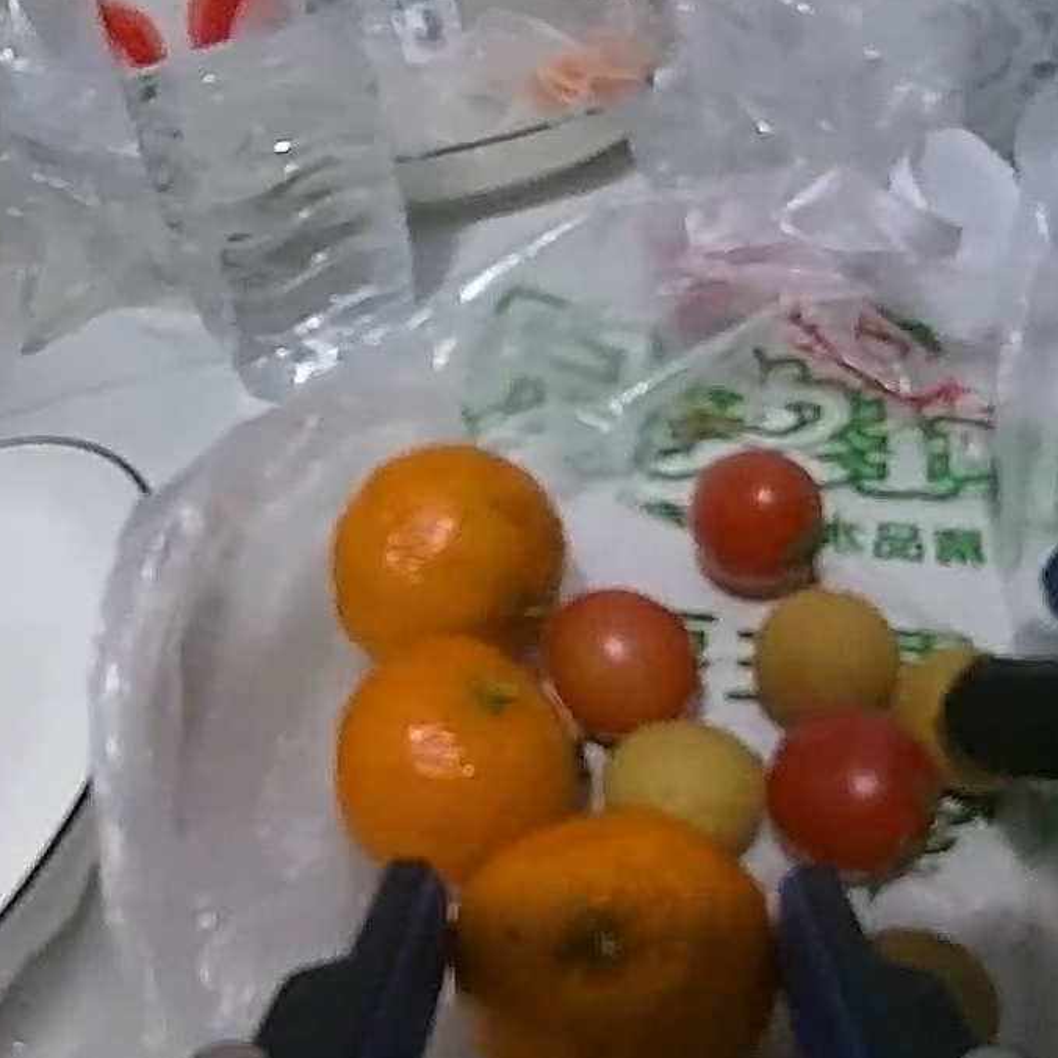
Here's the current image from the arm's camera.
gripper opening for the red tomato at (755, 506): 2.6 cm
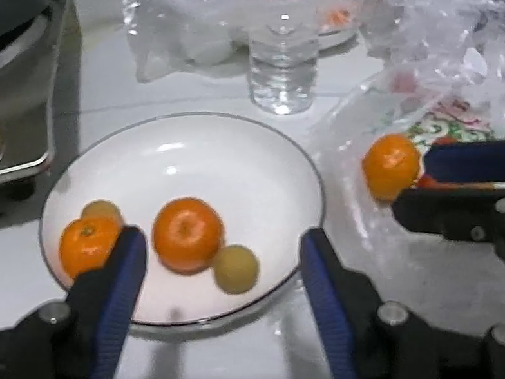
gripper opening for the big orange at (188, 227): 3.8 cm
